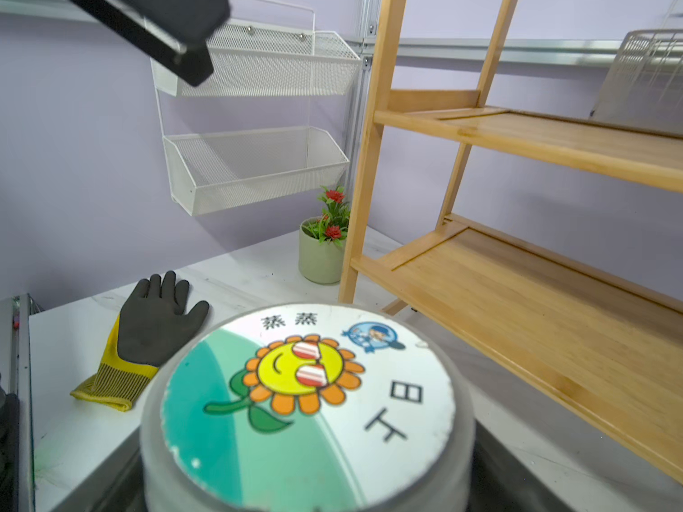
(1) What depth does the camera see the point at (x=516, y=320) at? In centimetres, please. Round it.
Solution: 30
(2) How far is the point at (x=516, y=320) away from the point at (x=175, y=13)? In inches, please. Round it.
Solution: 13
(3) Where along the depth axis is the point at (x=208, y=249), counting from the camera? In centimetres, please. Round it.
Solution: 64
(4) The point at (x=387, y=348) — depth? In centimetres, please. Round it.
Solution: 9
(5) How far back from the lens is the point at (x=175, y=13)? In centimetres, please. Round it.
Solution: 7
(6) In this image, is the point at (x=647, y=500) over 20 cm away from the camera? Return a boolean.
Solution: True
